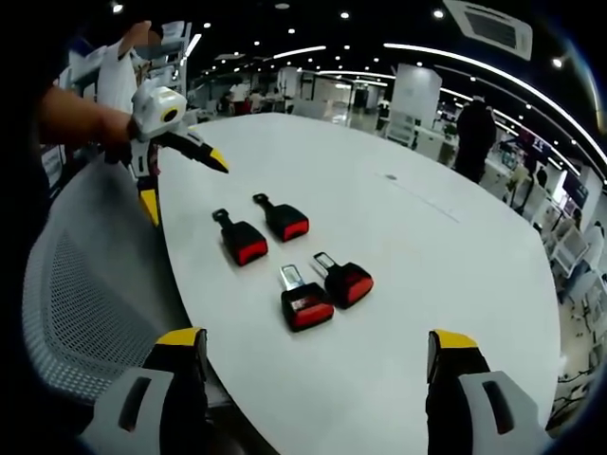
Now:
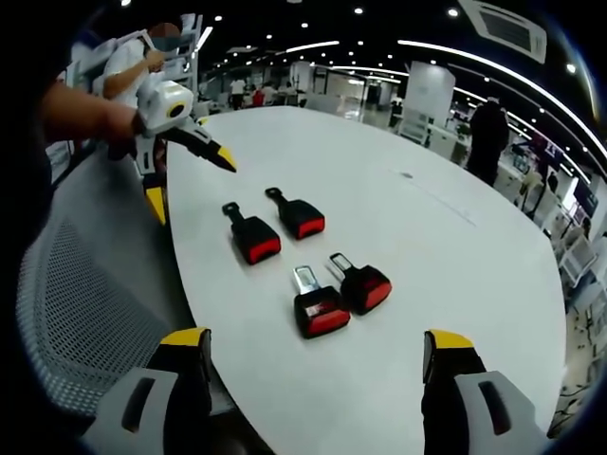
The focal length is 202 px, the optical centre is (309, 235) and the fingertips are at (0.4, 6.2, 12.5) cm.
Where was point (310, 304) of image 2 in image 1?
[295, 299]
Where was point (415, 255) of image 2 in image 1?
[398, 253]
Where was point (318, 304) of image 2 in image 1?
[303, 299]
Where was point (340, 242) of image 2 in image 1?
[323, 242]
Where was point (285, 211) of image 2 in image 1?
[271, 216]
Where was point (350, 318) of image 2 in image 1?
[334, 311]
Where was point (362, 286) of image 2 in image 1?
[344, 281]
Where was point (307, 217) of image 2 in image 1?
[292, 220]
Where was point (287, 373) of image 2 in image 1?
[277, 365]
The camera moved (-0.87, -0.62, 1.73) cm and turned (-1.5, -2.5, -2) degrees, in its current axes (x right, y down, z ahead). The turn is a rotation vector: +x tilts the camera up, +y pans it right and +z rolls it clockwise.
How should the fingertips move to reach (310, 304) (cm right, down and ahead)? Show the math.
In image 1: (295, 299)
Lens distortion: too large to triangulate
Estimated depth ~ 20.3 cm
Right of the camera ~ 0.2 cm
Down from the camera ~ 7.2 cm
From the fingertips = (right, down, depth) - fingertips = (0.2, 7.2, 20.3) - (0.4, 6.2, 12.5) = (-0.2, 1.0, 7.8) cm
Would the fingertips close on that exact spot? no
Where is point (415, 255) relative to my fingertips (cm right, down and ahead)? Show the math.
In image 1: (398, 253)
Lens distortion: small
Without the rotation = (398, 253) rotated by (1.5, 2.5, 2) degrees = (408, 251)
Shift in x = 408 - 415 = -7 px, too small to triangulate
Estimated depth ~ 30.3 cm
Right of the camera ~ 17.8 cm
Down from the camera ~ 3.3 cm
From the fingertips = (right, down, depth) - fingertips = (17.8, 3.3, 30.3) - (0.4, 6.2, 12.5) = (17.4, -2.9, 17.8) cm
Would the fingertips close on that exact spot? no
